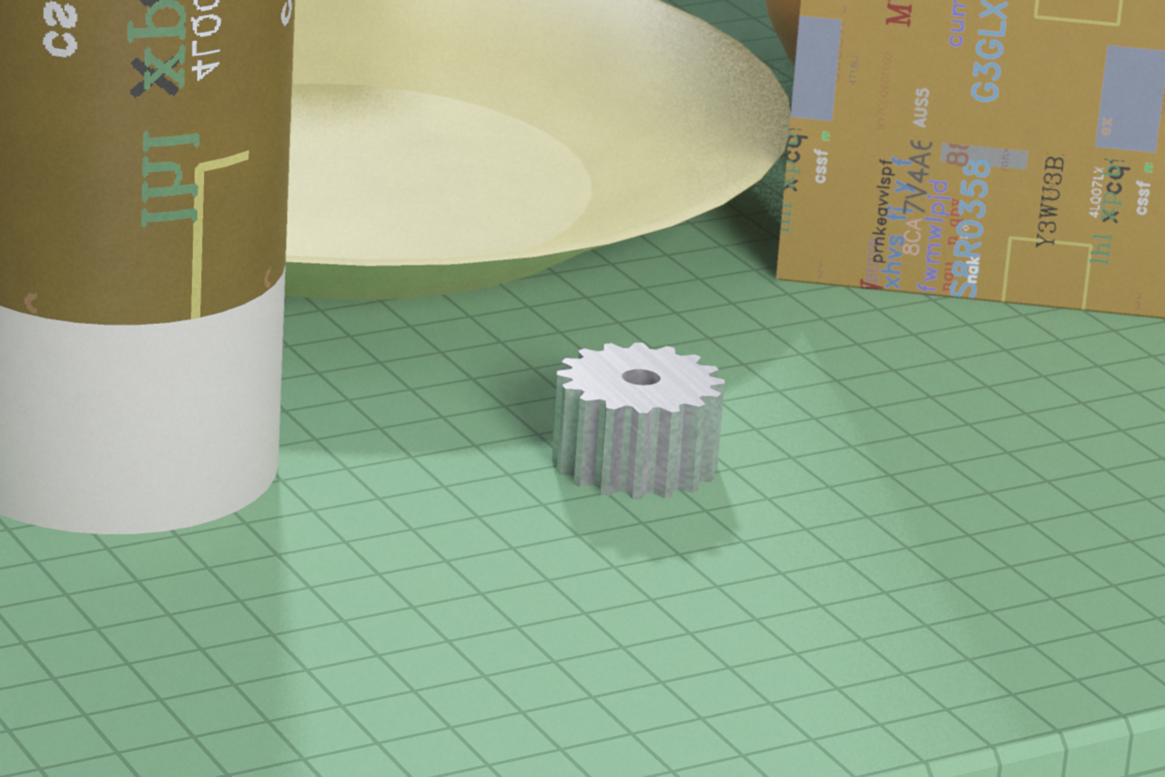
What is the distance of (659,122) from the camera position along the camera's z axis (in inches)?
35.37

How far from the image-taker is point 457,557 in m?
0.734

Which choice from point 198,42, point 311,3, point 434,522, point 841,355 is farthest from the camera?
point 311,3

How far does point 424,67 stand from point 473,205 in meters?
0.072

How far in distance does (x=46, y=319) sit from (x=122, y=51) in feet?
0.169

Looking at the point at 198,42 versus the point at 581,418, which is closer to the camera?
the point at 198,42

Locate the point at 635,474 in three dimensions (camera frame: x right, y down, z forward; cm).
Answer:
(1.0, 1.5, 75.7)

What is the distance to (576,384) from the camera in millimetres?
761

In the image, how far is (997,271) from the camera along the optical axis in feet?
2.781

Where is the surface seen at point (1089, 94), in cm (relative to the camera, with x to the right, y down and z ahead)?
(10.0, -5.8, 83.0)

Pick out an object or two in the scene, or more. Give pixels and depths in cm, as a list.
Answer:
- gear [637,420]: 75.3 cm

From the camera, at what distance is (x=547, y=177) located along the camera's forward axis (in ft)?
2.909

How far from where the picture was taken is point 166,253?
0.713m

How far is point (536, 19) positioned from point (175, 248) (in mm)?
239

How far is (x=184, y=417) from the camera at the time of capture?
728 mm

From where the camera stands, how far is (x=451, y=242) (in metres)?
0.852

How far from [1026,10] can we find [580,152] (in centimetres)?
11.8

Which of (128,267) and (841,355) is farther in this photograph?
(841,355)
